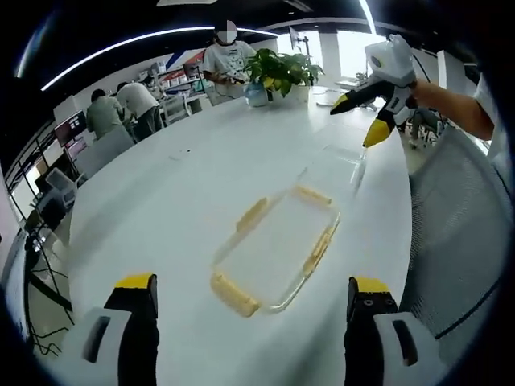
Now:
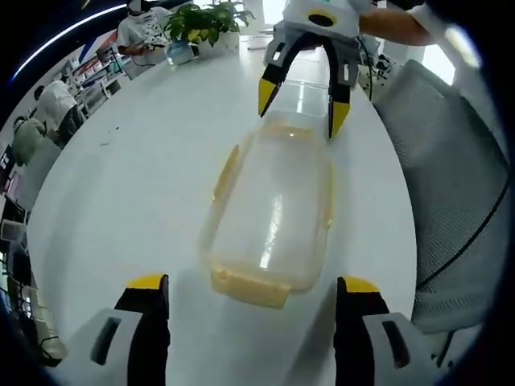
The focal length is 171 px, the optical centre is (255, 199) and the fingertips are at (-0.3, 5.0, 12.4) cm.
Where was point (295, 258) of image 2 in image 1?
[274, 287]
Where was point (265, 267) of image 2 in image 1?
[250, 285]
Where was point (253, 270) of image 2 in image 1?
[241, 284]
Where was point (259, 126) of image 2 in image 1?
[293, 186]
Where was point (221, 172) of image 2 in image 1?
[247, 212]
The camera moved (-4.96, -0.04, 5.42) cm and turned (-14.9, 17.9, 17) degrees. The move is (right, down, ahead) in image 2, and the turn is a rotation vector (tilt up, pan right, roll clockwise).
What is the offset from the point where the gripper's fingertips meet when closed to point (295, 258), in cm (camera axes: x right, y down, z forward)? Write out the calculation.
Same point in image 1: (274, 287)
Lens distortion: small
Without the rotation = (274, 287) rotated by (14.9, -17.9, -17) degrees = (238, 236)
Disparity in x = 238 - 295 = -57 px
Pixels from centre = 238 - 255 = -17 px
Depth = (focal length × move right - pixels from centre × move ahead) / disparity = (171 × (-4.96) - (-17) × 5.42) / (-57) = (-848.16 - (-92.14)) / (-57) = -756.02 / (-57) = 13.3 cm
Right of the camera ≈ 3.3 cm
Down from the camera ≈ 4.9 cm
From the fingertips = (right, down, depth) - fingertips = (3.3, 4.9, 13.3) - (-0.3, 5.0, 12.4) = (3.6, -0.1, 0.9) cm
Is that point where the fingertips would close? maybe
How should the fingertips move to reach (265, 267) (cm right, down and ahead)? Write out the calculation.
Same point in image 1: (250, 285)
Lens distortion: small
Without the rotation = (250, 285) rotated by (14.9, -17.9, -17) degrees = (216, 243)
Disparity in x = 216 - 265 = -49 px
Pixels from centre = 216 - 255 = -39 px
Depth = (focal length × move right - pixels from centre × move ahead) / disparity = (171 × (-4.96) - (-39) × 5.42) / (-49) = (-848.16 - (-211.38)) / (-49) = -636.78 / (-49) = 13.0 cm
Right of the camera ≈ 0.8 cm
Down from the camera ≈ 5.5 cm
From the fingertips = (right, down, depth) - fingertips = (0.8, 5.5, 13.0) - (-0.3, 5.0, 12.4) = (1.1, 0.5, 0.6) cm
Is that point where the fingertips would close? maybe
